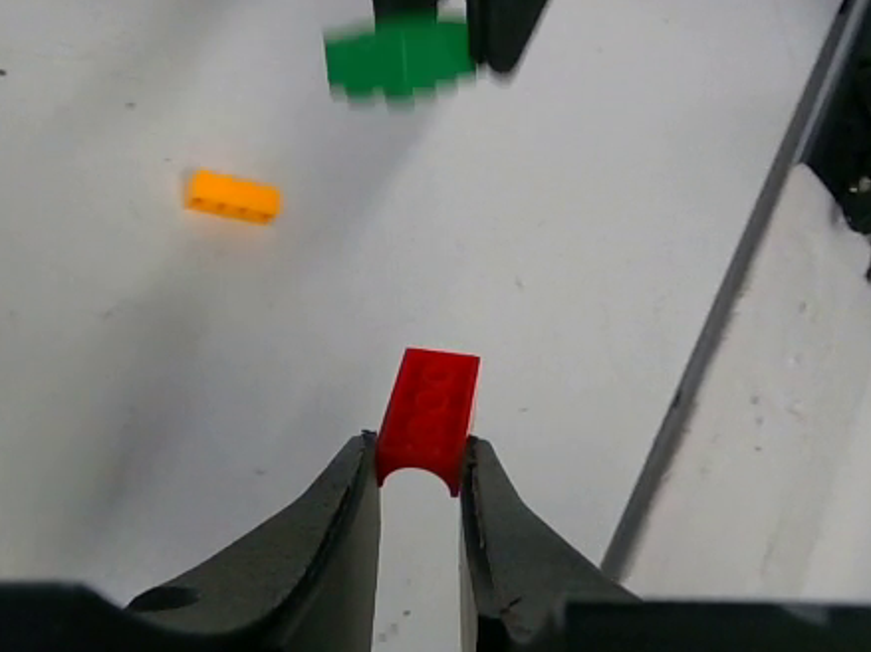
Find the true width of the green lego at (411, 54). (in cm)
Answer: 1.4 cm.
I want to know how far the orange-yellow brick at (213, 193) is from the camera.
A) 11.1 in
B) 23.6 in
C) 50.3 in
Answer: A
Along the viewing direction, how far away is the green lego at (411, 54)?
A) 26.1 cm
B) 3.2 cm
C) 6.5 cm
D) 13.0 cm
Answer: D
